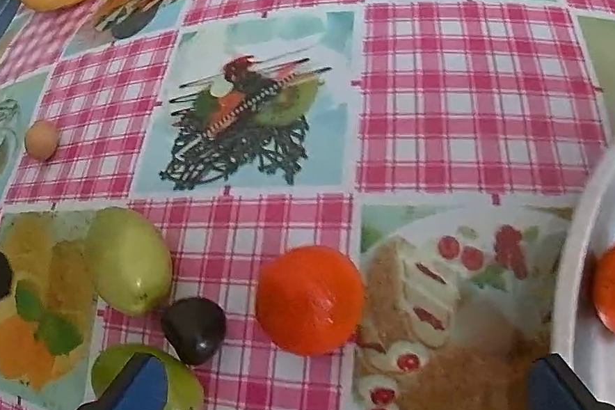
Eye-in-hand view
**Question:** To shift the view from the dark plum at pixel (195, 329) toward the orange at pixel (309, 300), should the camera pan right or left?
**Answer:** right

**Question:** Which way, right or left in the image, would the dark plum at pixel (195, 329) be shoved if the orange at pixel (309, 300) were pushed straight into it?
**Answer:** left

